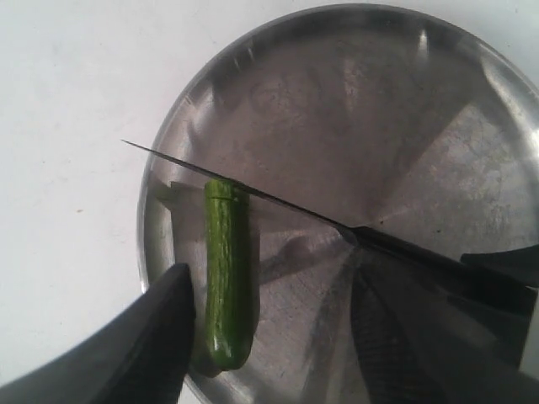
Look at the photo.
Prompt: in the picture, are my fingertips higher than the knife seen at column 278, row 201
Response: No.

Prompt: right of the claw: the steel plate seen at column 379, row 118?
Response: Yes.

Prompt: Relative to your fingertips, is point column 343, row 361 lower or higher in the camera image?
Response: Lower.

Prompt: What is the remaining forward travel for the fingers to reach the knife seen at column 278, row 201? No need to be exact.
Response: About 12 centimetres.

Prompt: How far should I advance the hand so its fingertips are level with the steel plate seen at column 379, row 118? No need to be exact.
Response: About 16 centimetres.

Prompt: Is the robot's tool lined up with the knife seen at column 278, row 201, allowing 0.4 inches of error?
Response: No.

